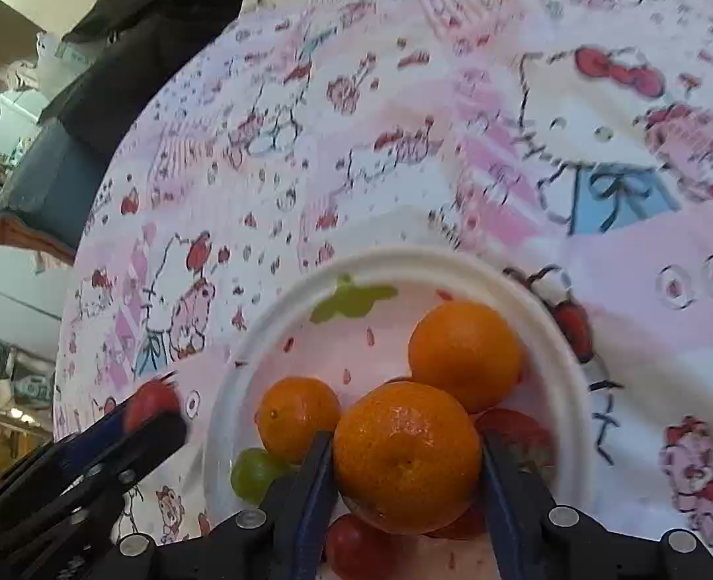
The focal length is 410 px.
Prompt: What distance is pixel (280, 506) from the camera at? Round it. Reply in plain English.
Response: It's about 8 cm away.

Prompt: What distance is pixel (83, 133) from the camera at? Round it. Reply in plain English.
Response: It's about 47 cm away.

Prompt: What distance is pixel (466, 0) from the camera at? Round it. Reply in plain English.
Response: It's about 27 cm away.

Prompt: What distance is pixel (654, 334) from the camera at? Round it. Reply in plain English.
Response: It's about 12 cm away.

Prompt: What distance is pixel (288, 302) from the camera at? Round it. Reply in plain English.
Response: It's about 22 cm away.

